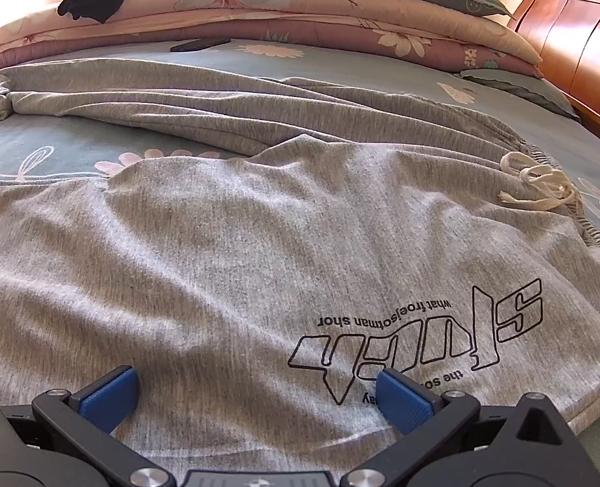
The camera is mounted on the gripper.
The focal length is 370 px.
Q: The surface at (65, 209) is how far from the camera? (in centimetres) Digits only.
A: 21.1
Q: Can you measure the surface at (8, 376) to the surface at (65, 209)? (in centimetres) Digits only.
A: 12.8
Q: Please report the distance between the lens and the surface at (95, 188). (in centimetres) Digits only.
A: 23.0
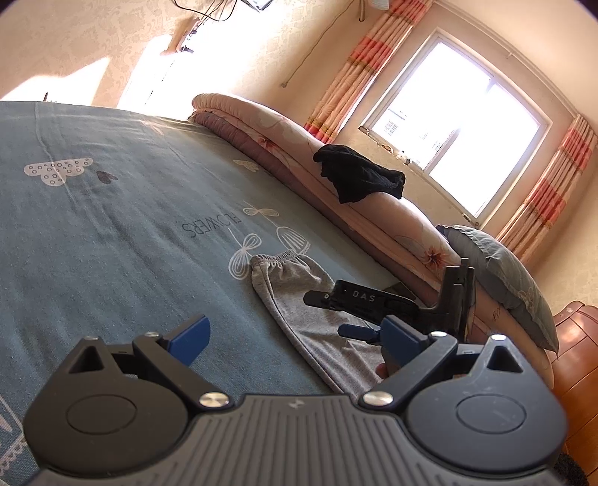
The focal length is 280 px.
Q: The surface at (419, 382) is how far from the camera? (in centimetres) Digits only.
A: 6.6
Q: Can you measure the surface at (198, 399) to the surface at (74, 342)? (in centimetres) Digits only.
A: 20.3
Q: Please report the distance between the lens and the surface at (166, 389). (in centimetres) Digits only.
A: 6.0
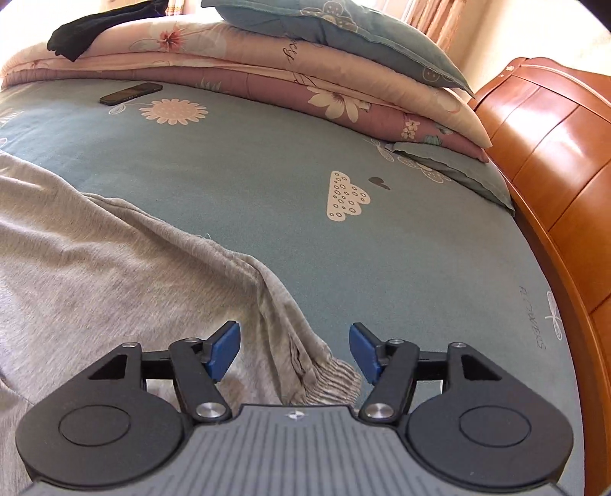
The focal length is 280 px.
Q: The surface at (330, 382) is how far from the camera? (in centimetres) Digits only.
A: 19.7
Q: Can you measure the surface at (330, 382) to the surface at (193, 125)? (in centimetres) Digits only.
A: 48.9
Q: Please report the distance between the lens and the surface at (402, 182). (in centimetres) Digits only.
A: 51.6
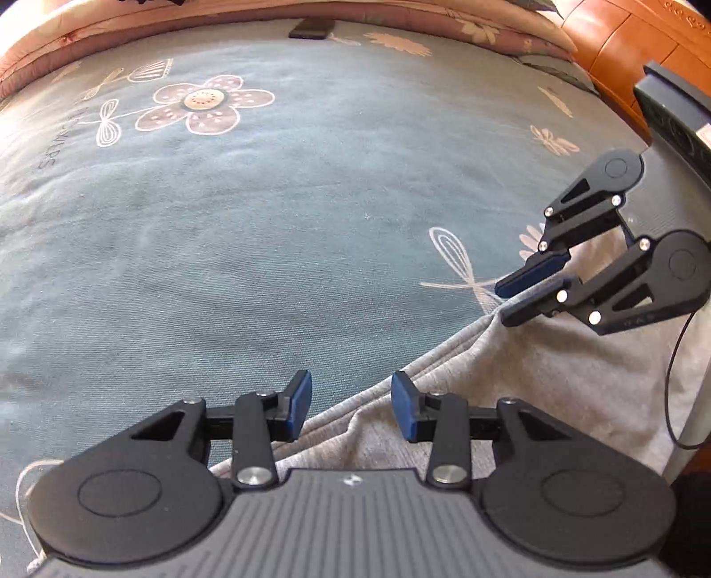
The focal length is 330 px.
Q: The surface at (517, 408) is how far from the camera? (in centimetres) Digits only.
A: 8.9
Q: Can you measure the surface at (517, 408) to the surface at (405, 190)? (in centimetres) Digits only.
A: 24.8
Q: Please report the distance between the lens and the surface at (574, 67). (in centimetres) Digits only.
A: 77.4
